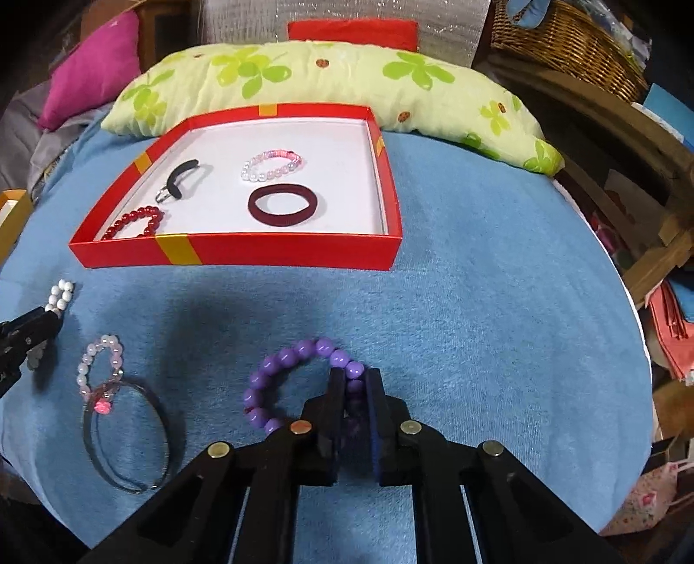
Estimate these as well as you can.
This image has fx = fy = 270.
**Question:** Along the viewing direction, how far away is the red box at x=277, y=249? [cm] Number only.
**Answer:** 14.7

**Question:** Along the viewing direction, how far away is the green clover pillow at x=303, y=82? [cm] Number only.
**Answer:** 26.6

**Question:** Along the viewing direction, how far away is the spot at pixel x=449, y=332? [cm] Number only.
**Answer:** 15.0

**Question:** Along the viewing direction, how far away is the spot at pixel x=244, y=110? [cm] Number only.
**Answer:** 27.0

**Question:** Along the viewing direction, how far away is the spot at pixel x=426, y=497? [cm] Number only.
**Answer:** 5.0

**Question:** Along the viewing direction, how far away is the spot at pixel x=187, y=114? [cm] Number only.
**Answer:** 26.5

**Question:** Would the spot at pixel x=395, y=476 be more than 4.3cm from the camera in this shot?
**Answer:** Yes.

